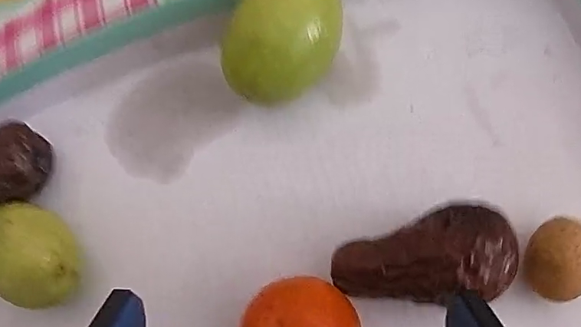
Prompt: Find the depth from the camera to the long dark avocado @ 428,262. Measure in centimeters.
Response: 13 cm

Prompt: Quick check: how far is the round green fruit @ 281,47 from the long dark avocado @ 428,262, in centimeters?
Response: 8 cm

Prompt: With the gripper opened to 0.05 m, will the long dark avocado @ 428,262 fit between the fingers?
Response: Yep

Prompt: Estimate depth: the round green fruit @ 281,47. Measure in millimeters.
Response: 151 mm

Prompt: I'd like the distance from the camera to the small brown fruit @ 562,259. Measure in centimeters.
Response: 12 cm

